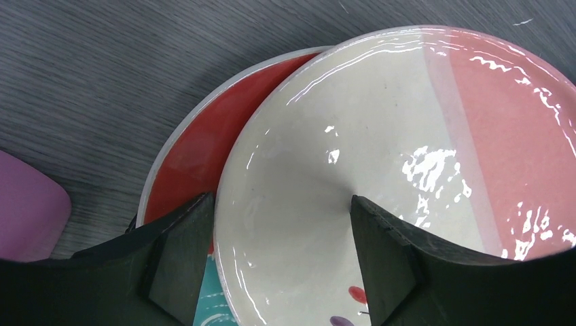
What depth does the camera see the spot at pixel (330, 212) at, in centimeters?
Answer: The range from the camera to the spot at pixel (330, 212) is 15.0cm.
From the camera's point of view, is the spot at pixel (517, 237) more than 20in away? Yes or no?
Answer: No.
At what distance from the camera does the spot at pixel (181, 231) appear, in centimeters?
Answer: The distance between the lens and the spot at pixel (181, 231) is 10.1cm.
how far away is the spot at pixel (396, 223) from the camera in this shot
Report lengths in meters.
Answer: The spot at pixel (396, 223) is at a depth of 0.101m.
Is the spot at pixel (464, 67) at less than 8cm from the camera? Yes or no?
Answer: No.
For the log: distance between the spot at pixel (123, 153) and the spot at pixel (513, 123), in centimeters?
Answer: The real-world distance between the spot at pixel (123, 153) and the spot at pixel (513, 123) is approximately 21.3cm.
